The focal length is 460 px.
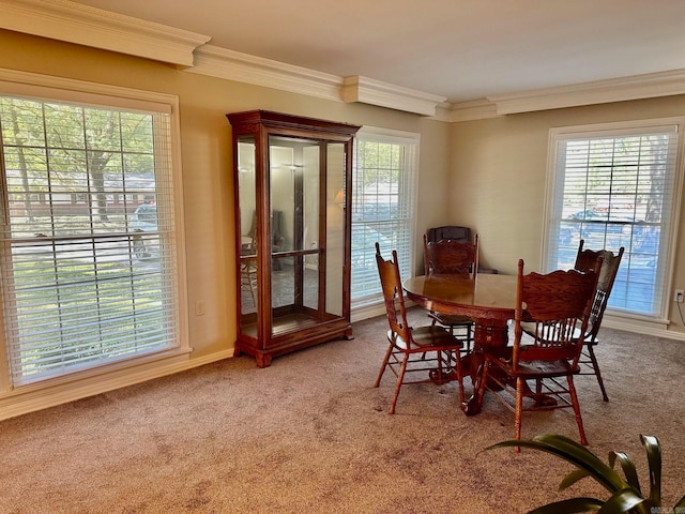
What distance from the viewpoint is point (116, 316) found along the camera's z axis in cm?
309

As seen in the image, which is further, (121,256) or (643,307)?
(643,307)

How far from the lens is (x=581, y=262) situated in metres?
3.44

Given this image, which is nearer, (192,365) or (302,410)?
(302,410)

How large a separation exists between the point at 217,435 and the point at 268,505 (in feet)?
2.21

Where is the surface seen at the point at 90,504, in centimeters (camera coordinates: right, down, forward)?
(-109, 107, 198)

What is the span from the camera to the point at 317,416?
2.75m

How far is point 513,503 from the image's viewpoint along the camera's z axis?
1.99 metres

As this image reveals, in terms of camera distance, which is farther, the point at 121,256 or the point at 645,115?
the point at 645,115

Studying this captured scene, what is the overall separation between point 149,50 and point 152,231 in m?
1.18

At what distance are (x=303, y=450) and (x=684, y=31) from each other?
3.40m

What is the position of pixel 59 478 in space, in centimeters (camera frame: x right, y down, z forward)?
(-134, 105, 216)

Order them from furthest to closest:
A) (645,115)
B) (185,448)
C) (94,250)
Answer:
(645,115) → (94,250) → (185,448)

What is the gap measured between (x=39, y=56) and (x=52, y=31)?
180mm

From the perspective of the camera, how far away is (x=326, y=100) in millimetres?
4242

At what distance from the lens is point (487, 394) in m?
3.07

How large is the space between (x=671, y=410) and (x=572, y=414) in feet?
2.15

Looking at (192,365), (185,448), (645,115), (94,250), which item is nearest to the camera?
(185,448)

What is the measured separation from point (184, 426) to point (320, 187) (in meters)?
2.18

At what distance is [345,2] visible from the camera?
2502 mm

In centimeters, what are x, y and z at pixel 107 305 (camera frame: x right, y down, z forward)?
(-157, 32, 304)

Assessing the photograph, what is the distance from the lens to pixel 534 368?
8.11 ft

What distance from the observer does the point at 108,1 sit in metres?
2.48
